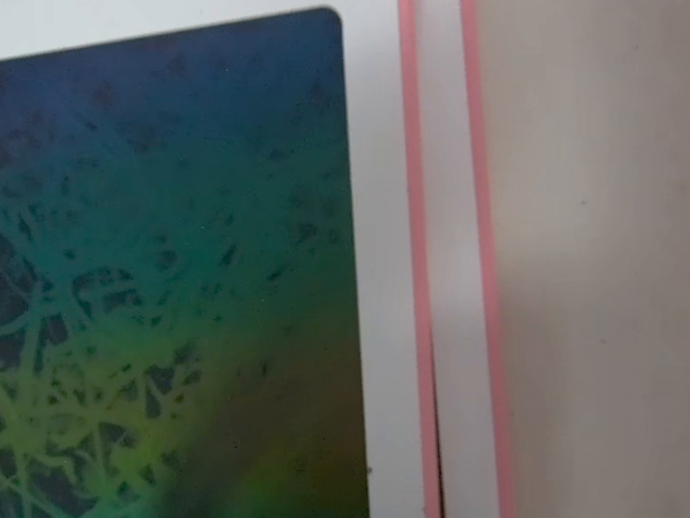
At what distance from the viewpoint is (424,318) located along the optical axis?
10.2 centimetres

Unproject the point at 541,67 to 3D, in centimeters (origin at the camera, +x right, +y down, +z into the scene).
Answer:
(3.3, -3.0, 10.9)

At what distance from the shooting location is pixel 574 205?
0.11m

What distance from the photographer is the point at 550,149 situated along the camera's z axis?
10.9cm

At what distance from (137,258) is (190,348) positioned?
1.8 cm

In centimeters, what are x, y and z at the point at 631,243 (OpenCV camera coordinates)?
(4.9, -0.2, 10.7)

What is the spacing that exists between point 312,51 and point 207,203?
29 millimetres

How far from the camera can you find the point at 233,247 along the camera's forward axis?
0.336 feet

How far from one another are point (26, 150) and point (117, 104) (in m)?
0.02

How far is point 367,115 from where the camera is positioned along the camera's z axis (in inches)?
3.98

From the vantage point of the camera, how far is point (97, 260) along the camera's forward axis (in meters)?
0.10

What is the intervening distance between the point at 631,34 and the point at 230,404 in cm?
9.0

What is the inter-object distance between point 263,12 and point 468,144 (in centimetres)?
4.0

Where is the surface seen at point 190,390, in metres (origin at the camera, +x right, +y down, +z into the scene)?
(-0.028, 0.022, 0.103)

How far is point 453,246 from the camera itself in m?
0.10

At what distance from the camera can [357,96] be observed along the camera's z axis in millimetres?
101

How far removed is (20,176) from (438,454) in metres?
0.09

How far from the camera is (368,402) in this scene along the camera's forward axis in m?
0.10
